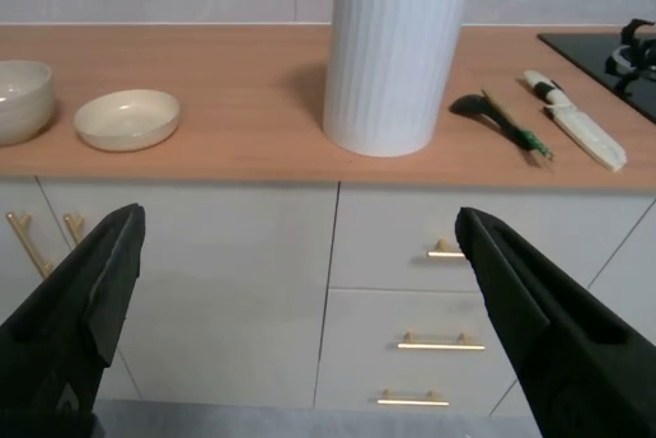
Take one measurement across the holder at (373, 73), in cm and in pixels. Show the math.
True size: about 13.2 cm
Endpoints: (327, 70), (447, 80)
Size in pixels = sqrt((447 - 327)^2 + (80 - 70)^2) = 120 px
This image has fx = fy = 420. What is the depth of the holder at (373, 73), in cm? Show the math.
Depth = focal length * true size / size in pixels = 420 * 13.2 / 120 = 46.2 cm
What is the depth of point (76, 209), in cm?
55.3
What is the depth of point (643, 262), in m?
0.591
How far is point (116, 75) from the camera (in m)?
0.670
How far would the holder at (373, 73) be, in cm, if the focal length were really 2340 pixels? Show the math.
Depth = focal length * true size / size in pixels = 2340 * 13.2 / 120 = 257.4 cm
